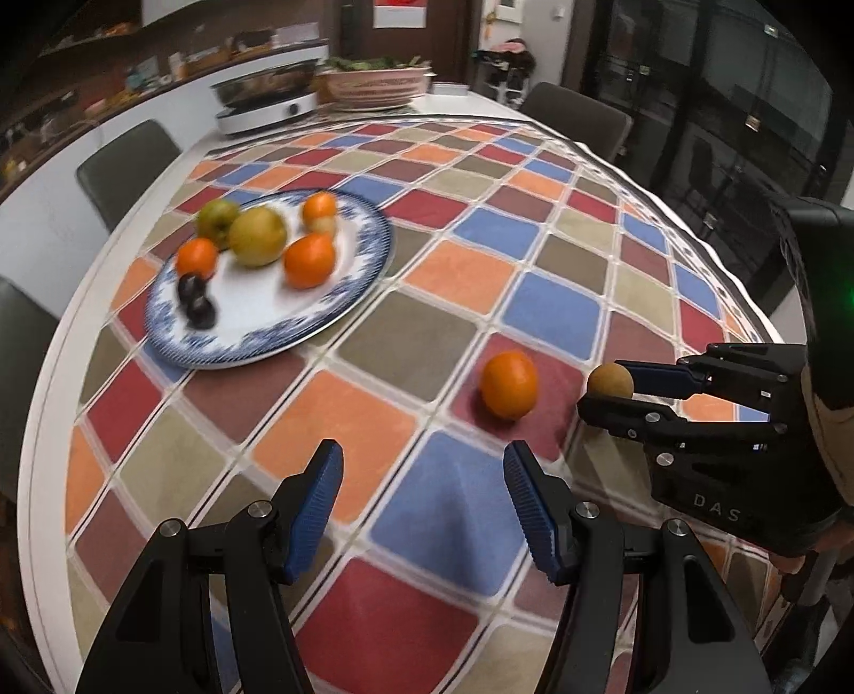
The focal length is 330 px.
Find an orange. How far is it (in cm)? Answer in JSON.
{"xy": [508, 379], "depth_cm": 15.6}
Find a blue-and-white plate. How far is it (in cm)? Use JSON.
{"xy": [262, 316], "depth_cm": 20.1}
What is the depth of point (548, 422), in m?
0.17
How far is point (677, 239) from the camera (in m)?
0.32
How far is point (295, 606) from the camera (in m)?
0.11
